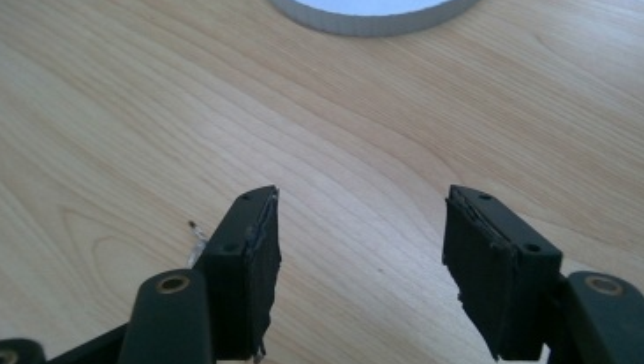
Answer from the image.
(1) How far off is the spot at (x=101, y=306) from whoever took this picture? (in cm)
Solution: 18.1cm.
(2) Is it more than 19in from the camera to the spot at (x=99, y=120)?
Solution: Nope.
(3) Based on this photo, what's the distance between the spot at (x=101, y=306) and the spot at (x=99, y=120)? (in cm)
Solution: 10.9cm.
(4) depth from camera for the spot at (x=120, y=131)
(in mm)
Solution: 223mm.
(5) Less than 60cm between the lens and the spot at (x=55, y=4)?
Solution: Yep.
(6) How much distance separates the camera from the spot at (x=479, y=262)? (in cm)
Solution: 8.0cm.
